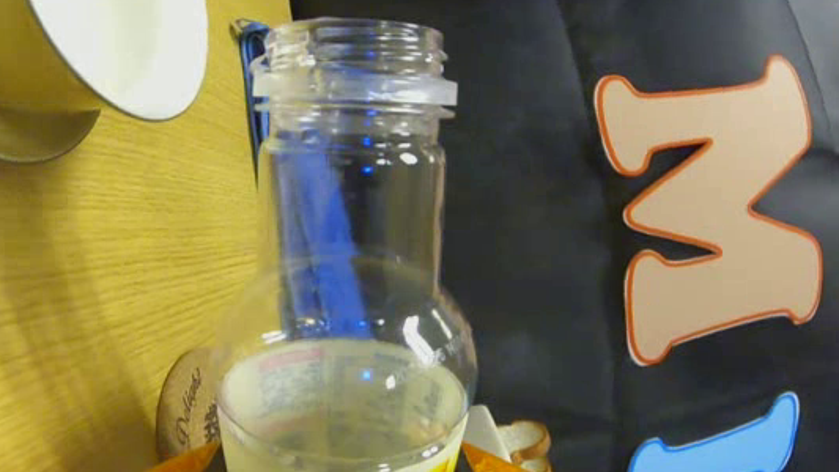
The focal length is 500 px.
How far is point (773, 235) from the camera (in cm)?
44.5
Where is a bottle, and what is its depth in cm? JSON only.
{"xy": [348, 356], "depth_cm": 9.5}
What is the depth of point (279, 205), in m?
0.097
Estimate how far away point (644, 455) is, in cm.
47.9
